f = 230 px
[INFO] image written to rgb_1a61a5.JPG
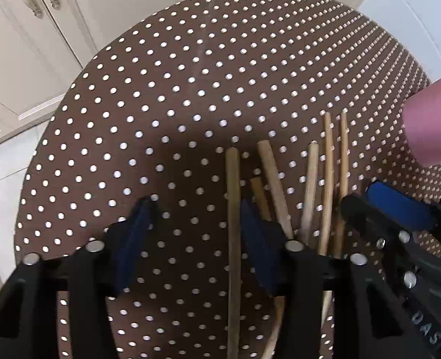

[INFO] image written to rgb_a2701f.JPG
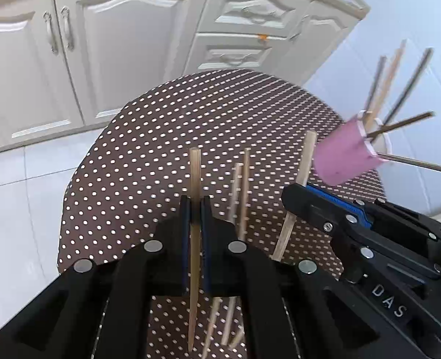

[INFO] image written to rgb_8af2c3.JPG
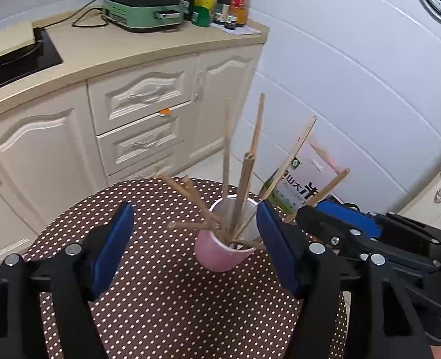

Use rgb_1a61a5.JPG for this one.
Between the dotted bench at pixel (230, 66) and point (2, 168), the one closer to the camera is the dotted bench at pixel (230, 66).
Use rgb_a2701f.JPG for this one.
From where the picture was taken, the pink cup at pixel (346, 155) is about 10.9 inches away.
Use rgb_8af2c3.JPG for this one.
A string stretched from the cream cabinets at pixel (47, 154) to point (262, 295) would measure 26.2 inches.
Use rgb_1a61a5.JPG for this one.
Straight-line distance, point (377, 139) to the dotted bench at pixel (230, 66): 5.5 inches.
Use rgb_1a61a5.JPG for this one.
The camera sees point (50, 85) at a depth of 20.5 inches.
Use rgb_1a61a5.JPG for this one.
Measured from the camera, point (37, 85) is 19.2 inches away.
